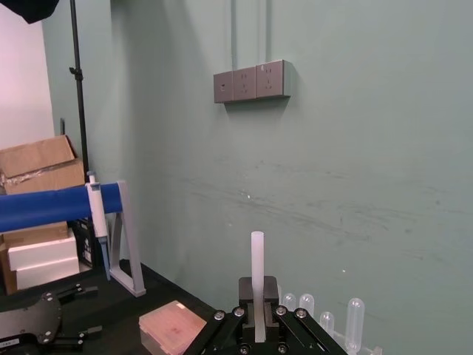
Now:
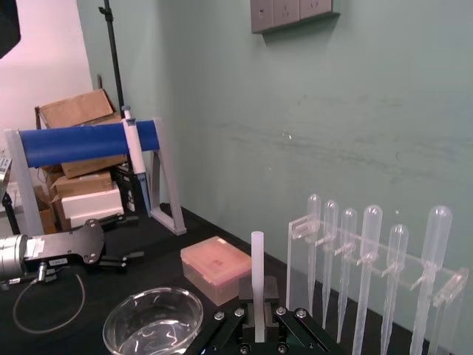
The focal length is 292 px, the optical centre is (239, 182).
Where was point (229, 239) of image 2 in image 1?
[188, 301]
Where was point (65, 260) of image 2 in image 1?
[16, 341]
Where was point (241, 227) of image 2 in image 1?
[201, 282]
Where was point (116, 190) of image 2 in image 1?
[72, 239]
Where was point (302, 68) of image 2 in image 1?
[259, 137]
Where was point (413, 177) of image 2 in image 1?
[355, 240]
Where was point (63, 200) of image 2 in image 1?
[11, 250]
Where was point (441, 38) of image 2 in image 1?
[369, 127]
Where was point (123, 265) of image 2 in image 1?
[80, 342]
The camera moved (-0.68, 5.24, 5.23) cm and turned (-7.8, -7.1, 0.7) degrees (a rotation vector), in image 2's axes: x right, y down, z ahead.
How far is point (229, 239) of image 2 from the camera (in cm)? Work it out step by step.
Same point in image 1: (188, 301)
Lens distortion: small
With the camera's turn undone = (188, 301) rotated by (7.8, 7.1, -0.7) degrees = (227, 256)
Shift in y = 256 − 239 = 17 px
Pixels from centre = 256 − 182 = 74 px
Depth = (focal length × move down − pixels from centre × move ahead) / shift = (292 × 5.24 − 74 × 5.23) / 17 = (1530.08 − 387.02) / 17 = 1143.06 / 17 = 67.2 cm
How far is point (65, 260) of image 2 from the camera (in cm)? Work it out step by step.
Same point in image 1: (16, 341)
Lens distortion: small
With the camera's turn undone = (16, 341) rotated by (7.8, 7.1, -0.7) degrees = (81, 285)
Shift in y = 285 − 260 = 25 px
Pixels from centre = 285 − 182 = 103 px
Depth = (focal length × move down − pixels from centre × move ahead) / shift = (292 × 5.24 − 103 × 5.23) / 25 = (1530.08 − 538.69) / 25 = 991.39 / 25 = 39.7 cm
